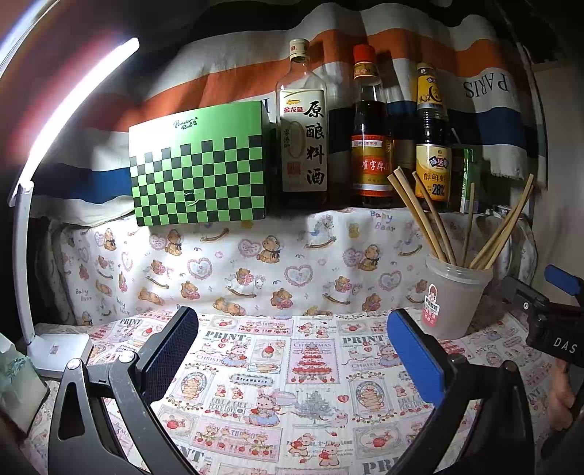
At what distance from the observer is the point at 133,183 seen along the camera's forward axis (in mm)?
223

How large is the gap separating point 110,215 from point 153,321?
19.3 cm

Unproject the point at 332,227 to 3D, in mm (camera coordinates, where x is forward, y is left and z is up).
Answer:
(269, -51, 21)

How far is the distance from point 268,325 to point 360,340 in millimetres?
123

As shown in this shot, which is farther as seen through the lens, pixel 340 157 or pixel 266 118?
pixel 340 157

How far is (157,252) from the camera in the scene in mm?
275

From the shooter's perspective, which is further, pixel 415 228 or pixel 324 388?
pixel 415 228

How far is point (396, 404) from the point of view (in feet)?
0.492

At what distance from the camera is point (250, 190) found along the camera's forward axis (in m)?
0.232

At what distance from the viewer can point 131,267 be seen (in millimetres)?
279

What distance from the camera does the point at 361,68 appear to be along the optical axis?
23.6cm

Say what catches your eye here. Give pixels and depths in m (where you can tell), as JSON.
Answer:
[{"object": "green checkered cardboard box", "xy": [199, 164], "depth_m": 0.220}, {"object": "red cap", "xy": [364, 53]}, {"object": "white bar lamp", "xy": [73, 106]}, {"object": "yellow label", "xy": [431, 149], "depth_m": 0.255}, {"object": "white label", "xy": [303, 146], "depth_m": 0.264}, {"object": "patchwork-print cartoon cloth", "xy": [314, 369], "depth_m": 0.209}]

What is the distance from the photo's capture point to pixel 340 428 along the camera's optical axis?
0.137 meters

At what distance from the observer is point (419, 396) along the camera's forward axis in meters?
0.153

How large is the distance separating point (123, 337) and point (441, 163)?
525mm

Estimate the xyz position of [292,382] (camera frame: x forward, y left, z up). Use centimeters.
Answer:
(19.3, -0.2, -13.7)

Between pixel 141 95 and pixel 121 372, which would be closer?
pixel 121 372

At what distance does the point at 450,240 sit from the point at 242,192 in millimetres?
297
